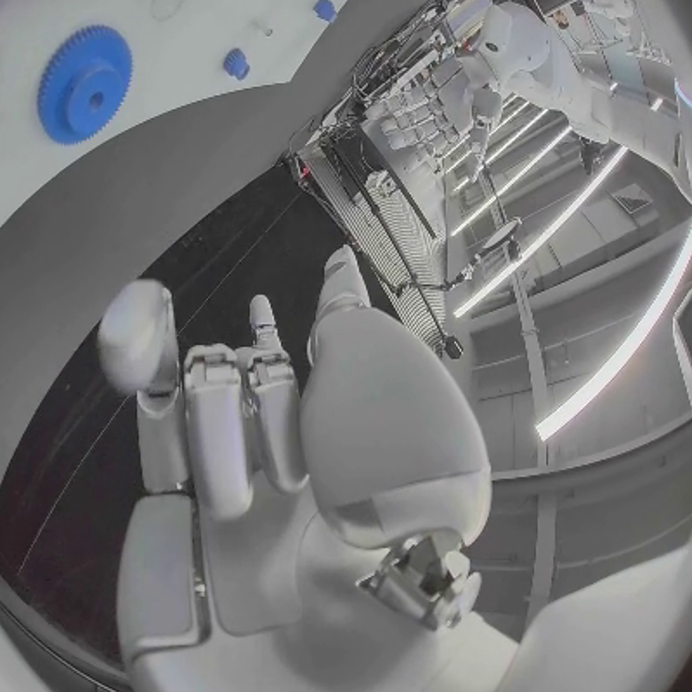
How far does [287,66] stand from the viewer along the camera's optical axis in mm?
221

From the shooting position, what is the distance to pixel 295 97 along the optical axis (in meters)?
0.334

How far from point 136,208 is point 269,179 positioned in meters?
0.798

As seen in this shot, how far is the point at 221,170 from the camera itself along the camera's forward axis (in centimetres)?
33.1

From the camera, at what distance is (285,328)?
87.3 cm

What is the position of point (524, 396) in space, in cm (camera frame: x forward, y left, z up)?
(250.1, -227.0, -54.7)

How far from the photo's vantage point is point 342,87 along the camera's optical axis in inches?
19.14

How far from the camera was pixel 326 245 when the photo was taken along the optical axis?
3.419 feet

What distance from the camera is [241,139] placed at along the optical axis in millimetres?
303

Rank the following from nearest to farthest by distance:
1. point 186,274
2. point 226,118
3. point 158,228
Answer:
point 226,118 → point 158,228 → point 186,274

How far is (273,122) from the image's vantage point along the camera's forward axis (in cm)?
34.8

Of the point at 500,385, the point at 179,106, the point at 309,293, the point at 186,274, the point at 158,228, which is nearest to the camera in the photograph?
the point at 179,106

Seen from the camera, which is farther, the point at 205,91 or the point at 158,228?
the point at 158,228

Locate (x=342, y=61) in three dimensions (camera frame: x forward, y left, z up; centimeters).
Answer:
(33.9, -0.7, 46.8)

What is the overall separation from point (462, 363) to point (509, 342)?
0.943 metres

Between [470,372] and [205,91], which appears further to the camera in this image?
[470,372]

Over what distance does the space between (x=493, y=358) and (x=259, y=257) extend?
3.361 metres

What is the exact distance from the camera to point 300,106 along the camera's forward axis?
1.272 feet

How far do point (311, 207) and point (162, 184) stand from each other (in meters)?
0.869

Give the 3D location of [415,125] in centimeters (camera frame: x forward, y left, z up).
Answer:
(28.5, -11.4, 26.4)

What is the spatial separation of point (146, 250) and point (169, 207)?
0.265ft

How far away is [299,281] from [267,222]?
9.20 inches

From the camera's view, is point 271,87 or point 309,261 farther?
point 309,261
